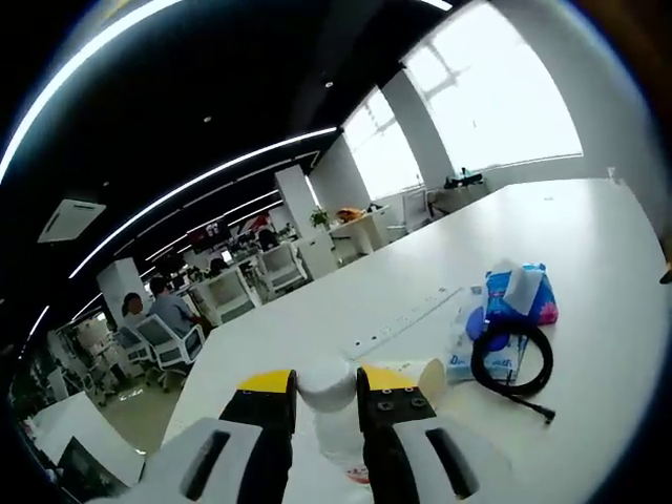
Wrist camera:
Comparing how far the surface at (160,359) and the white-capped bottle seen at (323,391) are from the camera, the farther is the surface at (160,359).
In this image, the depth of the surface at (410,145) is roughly 3.16 m.
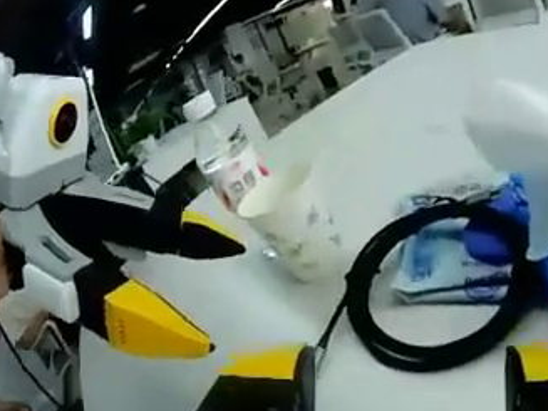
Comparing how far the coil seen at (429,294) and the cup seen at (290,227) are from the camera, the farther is the cup.
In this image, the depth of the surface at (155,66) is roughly 4.87 m.
